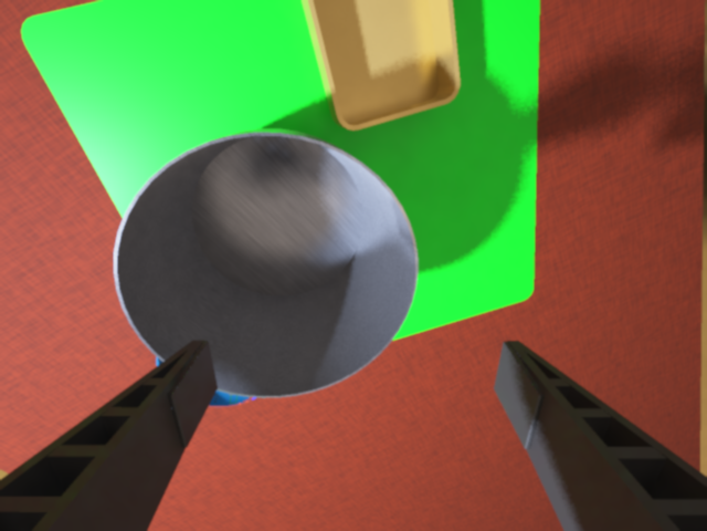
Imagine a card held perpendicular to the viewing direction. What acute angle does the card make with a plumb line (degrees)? 63
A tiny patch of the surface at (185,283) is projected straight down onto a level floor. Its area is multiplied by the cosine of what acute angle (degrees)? 86
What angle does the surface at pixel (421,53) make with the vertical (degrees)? 90
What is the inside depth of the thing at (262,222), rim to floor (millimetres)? 94
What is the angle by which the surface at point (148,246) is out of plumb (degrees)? 2
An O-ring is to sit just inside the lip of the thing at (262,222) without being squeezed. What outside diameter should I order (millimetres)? 127
